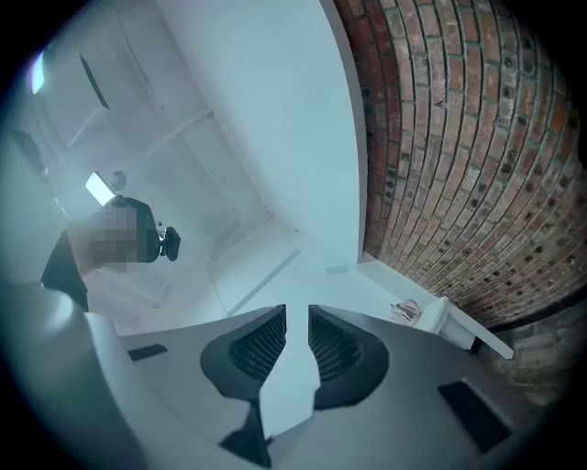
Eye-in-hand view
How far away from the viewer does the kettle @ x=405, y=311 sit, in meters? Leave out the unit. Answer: 0.709
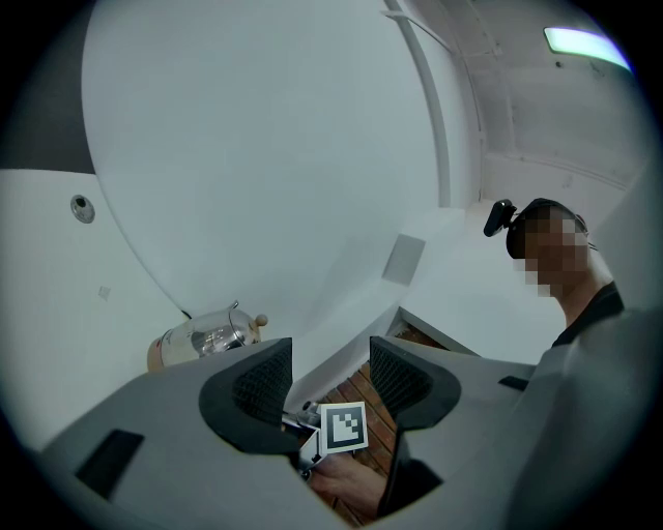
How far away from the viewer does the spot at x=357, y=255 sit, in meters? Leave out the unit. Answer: 0.622
